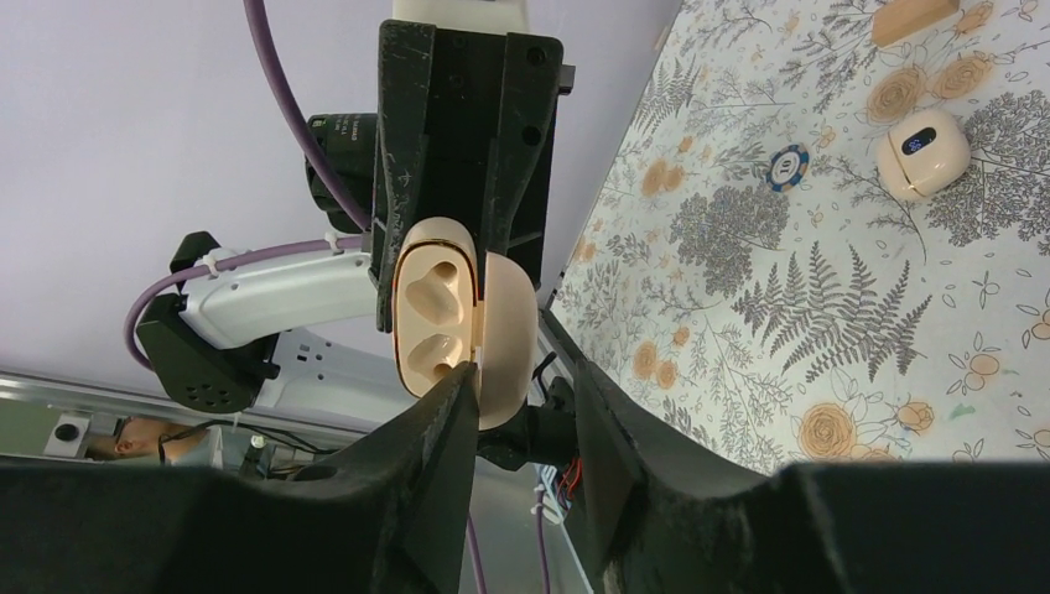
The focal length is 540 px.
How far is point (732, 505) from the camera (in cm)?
4.2
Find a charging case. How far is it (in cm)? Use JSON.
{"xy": [924, 149], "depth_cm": 31.5}
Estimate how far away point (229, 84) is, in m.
0.66
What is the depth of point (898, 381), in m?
0.32
